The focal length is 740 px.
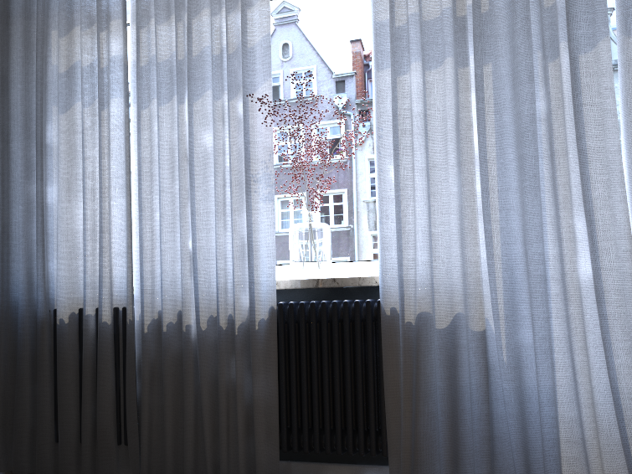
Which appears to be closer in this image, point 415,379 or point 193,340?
point 415,379

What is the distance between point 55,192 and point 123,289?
1.90 feet

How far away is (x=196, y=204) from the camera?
121 inches

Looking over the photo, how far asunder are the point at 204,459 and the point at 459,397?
1.10 metres

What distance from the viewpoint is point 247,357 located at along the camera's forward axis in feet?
9.81

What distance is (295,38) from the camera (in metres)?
3.44

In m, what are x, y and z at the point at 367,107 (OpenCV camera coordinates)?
(0.23, -0.57, 3.29)

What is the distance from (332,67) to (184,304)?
1.24 metres

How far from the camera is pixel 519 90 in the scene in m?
2.62

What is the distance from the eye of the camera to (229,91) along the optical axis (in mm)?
3033

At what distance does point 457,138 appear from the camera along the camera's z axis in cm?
272

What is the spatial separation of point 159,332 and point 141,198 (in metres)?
0.57

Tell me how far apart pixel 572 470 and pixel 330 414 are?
0.92m

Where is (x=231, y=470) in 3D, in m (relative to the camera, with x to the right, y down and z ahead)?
(-0.34, 0.94, 2.97)

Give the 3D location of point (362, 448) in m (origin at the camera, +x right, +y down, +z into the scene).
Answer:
(0.18, 0.81, 2.81)

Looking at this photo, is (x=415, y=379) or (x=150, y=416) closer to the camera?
(x=415, y=379)

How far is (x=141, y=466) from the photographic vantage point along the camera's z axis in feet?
10.1

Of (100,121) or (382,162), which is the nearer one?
(382,162)

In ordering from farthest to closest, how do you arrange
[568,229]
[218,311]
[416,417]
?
[218,311], [416,417], [568,229]

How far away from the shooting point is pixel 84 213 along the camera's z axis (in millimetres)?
3325

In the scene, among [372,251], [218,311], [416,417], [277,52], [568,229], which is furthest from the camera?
[277,52]

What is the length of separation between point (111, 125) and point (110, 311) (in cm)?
83

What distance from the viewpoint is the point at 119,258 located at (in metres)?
3.29
